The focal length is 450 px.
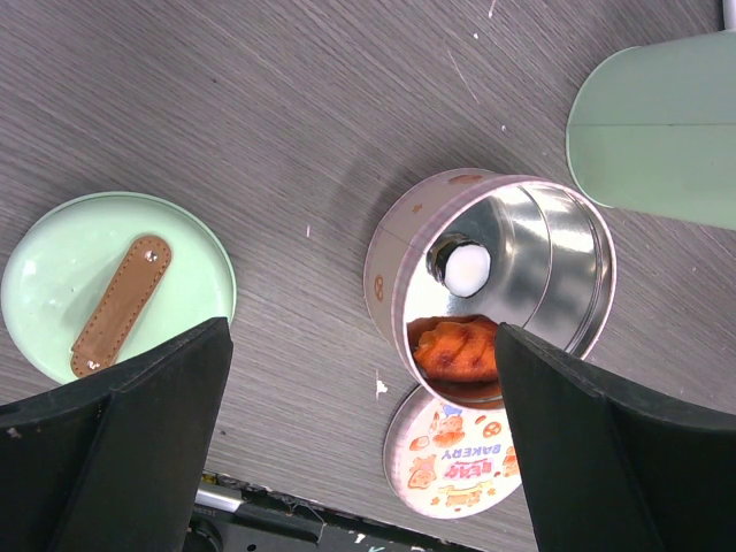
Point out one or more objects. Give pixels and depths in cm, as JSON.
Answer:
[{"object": "round metal tin", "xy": [541, 230], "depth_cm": 28.1}]

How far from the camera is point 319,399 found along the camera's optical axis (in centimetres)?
29.9

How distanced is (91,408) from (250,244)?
18.8 centimetres

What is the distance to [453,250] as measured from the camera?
272 millimetres

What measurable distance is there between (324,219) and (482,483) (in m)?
0.242

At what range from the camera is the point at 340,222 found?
0.268m

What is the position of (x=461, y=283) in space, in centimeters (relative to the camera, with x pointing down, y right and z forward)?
(0.3, 5.8, 28.0)

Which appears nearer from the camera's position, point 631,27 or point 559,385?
point 559,385

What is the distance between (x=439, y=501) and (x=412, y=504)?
0.92 inches

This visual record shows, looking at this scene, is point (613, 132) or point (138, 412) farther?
point (613, 132)

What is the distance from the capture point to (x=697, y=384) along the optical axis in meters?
0.419

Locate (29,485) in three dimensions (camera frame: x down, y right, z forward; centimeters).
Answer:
(2.8, -4.6, 6.0)

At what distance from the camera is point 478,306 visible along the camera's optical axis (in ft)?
1.038

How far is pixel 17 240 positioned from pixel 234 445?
0.555 ft

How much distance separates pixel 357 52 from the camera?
0.797 ft

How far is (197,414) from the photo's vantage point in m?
0.118

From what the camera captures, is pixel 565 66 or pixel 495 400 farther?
pixel 565 66

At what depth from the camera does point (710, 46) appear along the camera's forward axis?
0.228 meters
